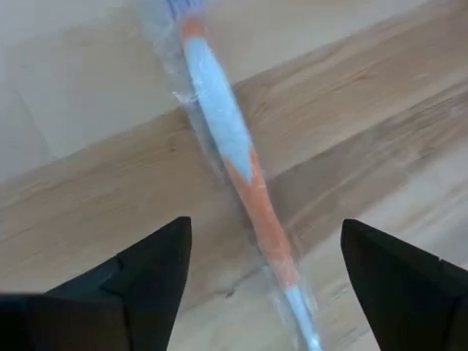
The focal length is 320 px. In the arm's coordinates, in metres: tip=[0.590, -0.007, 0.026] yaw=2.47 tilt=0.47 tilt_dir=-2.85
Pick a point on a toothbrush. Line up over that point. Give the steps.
Toothbrush: pixel (223, 117)
Where the gripper would land: (243, 221)
Gap right in the image ≈ -0.009 m
Gap up in the image ≈ 0.044 m
Image right, in the arm's axes = (cos(yaw), sin(yaw)) = (cos(2.47), sin(2.47)) = (-0.783, 0.622)
Image up, in the arm's axes = (-sin(yaw), cos(yaw)) = (-0.622, -0.783)
Move = gap right × image right + gap up × image up = -0.009 × (-0.783, 0.622) + 0.044 × (-0.622, -0.783) = (-0.020, -0.040) m
Target = tip + move = (0.590, -0.007) + (-0.020, -0.040) = (0.570, -0.047) m
Distance to move = √((-0.020)² + (-0.040)²) = 0.045 m
Lined up to begin with (within 0.02 m)? 0.045 ≥ 0.02, so no
